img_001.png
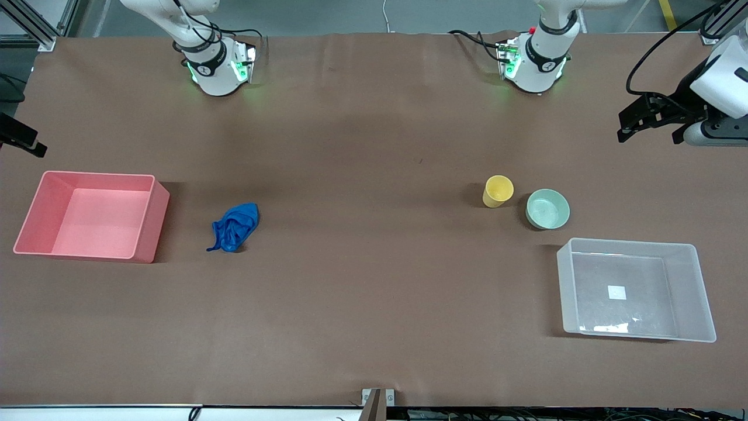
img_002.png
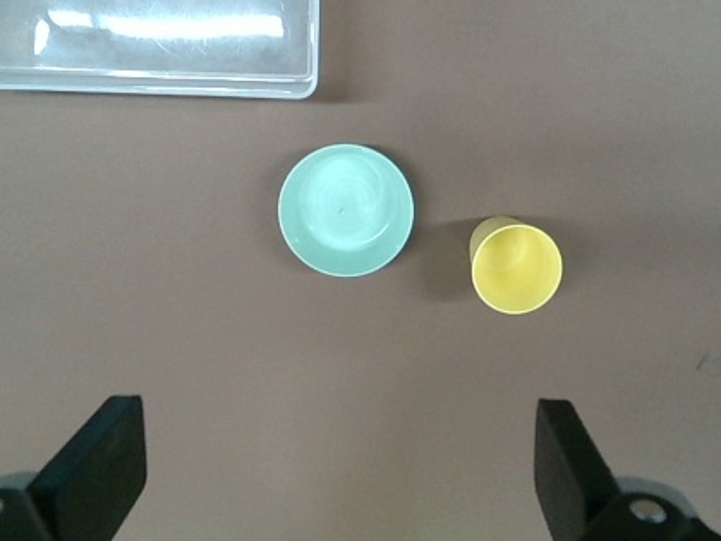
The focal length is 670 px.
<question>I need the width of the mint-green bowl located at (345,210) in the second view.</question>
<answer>Close to 0.125 m.</answer>
